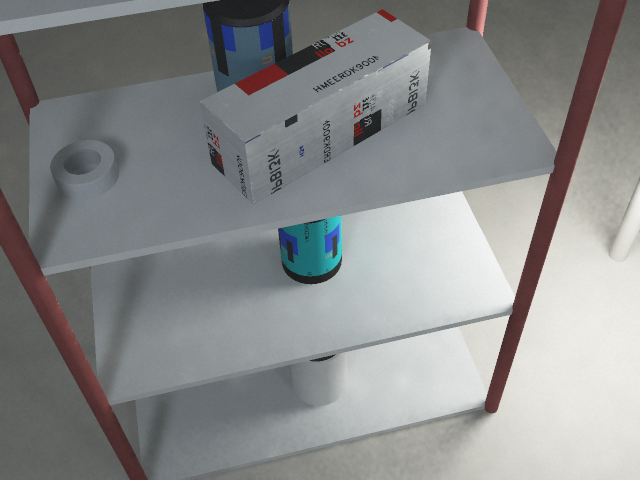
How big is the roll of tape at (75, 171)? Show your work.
Actual span ~ 5.3 cm
Edges: (54, 179), (115, 159)
Span in pixels = sqrt((115 - 54)**2 + (179 - 159)**2) = 64 px
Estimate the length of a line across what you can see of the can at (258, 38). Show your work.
Actual span ~ 7.1 cm
Edges: (210, 47), (291, 33)
Span in pixels = sqrt((291 - 210)**2 + (47 - 33)**2) = 82 px
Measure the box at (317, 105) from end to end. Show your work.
Actual span ~ 21.4 cm
Edges: (211, 160), (430, 49)
Span in pixels = sqrt((430 - 211)**2 + (160 - 49)**2) = 246 px
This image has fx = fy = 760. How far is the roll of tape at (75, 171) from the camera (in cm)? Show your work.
Depth = focal length * actual span / span in pixels = 760 * 5.3 / 64 = 62.9 cm
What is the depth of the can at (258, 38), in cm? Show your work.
Depth = focal length * actual span / span in pixels = 760 * 7.1 / 82 = 65.8 cm
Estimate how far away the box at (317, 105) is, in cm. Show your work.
Depth = focal length * actual span / span in pixels = 760 * 21.4 / 246 = 66.1 cm
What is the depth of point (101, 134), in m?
0.70
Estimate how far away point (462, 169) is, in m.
0.66
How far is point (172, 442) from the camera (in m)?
0.98
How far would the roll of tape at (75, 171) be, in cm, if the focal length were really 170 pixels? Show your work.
Depth = focal length * actual span / span in pixels = 170 * 5.3 / 64 = 14.1 cm
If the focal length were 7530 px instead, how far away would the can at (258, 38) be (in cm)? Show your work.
Depth = focal length * actual span / span in pixels = 7530 * 7.1 / 82 = 652.0 cm
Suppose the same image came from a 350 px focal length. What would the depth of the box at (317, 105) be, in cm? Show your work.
Depth = focal length * actual span / span in pixels = 350 * 21.4 / 246 = 30.4 cm
